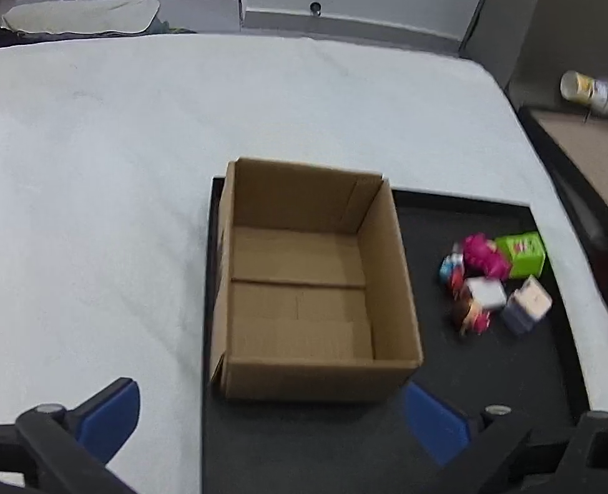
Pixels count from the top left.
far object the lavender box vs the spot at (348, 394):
lavender box
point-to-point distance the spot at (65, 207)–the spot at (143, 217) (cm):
10
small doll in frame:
Yes.
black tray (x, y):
(480, 375)
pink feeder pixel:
No pink feeder in view.
